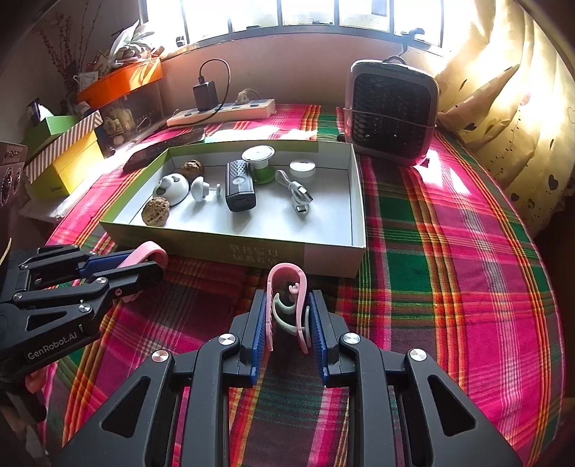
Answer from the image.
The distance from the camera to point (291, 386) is 10.9 cm.
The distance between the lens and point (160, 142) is 34.7 cm.
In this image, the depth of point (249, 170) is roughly 21.4 cm.
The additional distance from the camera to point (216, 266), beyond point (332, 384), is 10.1 cm.
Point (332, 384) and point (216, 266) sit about 12.7 cm from each other.
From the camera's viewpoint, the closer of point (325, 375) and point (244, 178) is point (325, 375).
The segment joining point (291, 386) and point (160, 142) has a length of 43.8 cm.
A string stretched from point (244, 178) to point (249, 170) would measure 1.8 cm.
